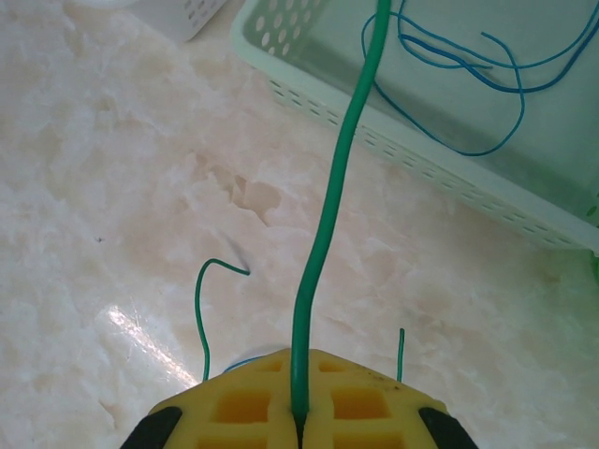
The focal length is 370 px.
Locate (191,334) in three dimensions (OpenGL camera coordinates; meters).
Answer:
(-0.080, -0.078, -0.271)

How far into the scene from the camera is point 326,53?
28.5 centimetres

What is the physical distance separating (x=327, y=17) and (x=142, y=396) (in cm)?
32.1

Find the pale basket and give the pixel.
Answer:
(374, 140)

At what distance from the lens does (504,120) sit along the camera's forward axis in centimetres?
26.8

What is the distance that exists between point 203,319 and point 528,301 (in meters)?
0.23

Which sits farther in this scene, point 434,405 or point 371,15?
point 371,15

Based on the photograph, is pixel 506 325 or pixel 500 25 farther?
pixel 500 25

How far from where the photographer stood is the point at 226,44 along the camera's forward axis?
0.29 meters

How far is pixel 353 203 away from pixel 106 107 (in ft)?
0.70

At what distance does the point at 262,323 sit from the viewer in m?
0.27

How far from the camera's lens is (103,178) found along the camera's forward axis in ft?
0.95

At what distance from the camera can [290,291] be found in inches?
10.60

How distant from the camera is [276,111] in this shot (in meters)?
0.29

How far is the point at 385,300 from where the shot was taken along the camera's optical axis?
26.3cm

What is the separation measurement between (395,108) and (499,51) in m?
0.09

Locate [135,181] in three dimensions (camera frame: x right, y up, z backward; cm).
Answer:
(-12.9, 3.7, -28.8)
